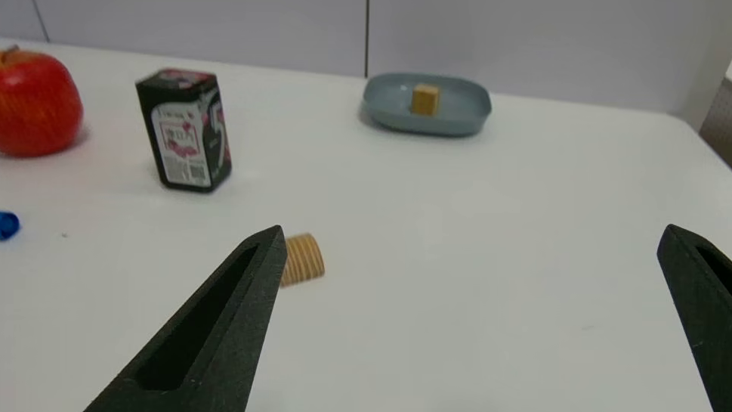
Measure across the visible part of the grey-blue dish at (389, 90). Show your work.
Physical span: about 13.9 cm
Edges: (363, 97), (490, 111)
Span in the image = sqrt((490 - 363)^2 + (111 - 97)^2) = 128 px
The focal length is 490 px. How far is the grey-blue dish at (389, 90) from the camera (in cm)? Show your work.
Distance = focal length * physical span / span in the image = 490 * 13.9 / 128 = 53.2 cm
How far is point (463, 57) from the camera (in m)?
0.597
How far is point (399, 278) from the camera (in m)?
0.316
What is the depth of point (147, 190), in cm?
36.9
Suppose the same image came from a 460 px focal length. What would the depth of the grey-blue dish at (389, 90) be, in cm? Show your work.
Distance = focal length * physical span / span in the image = 460 * 13.9 / 128 = 50.0 cm
